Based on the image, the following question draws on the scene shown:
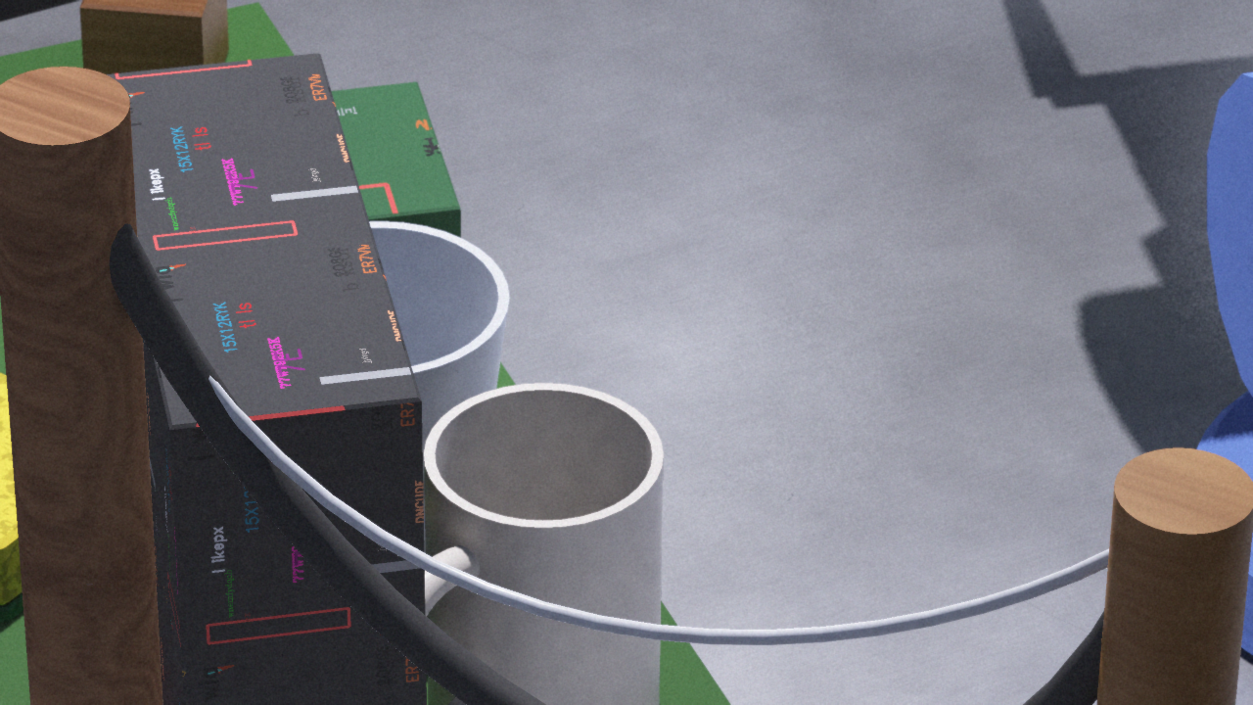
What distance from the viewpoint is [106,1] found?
1727 mm

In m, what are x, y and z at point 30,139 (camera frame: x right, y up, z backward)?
(-0.115, 0.041, -1.020)

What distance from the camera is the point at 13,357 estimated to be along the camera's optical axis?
3.461 feet

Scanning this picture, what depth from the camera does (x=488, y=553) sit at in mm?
1425

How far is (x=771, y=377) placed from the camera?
1.631 m

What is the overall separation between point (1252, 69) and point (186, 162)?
1.814 feet

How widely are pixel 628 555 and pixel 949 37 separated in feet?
1.335

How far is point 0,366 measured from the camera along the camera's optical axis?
5.350 ft

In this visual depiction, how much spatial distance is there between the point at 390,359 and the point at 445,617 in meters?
0.202

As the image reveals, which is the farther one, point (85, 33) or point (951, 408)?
point (85, 33)

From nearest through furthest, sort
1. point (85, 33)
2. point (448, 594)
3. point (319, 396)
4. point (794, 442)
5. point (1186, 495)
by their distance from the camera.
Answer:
point (1186, 495) < point (319, 396) < point (448, 594) < point (794, 442) < point (85, 33)

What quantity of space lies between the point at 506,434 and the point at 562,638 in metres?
0.067

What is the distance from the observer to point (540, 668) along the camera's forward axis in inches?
56.86

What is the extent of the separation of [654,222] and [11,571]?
280mm

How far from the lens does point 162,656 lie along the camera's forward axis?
133.9 centimetres

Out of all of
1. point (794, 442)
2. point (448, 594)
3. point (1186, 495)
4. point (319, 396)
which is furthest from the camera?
point (794, 442)

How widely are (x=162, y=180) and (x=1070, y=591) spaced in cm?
35.2

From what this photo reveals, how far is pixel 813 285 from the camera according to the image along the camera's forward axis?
1.672 meters

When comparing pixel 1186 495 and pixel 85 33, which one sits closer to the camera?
pixel 1186 495

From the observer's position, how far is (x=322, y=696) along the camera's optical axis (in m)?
1.297

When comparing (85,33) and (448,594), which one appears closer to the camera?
(448,594)

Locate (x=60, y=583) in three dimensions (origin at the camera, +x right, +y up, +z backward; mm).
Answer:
(-116, -47, -1082)

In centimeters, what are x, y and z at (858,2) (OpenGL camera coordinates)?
(8.0, 12.0, -180.8)
